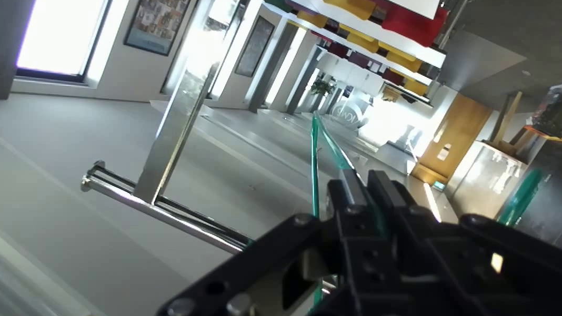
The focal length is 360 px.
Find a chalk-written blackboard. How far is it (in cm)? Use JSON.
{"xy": [262, 31], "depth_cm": 687.8}
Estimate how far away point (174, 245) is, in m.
2.48
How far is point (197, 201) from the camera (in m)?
3.25
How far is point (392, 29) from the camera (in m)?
3.09
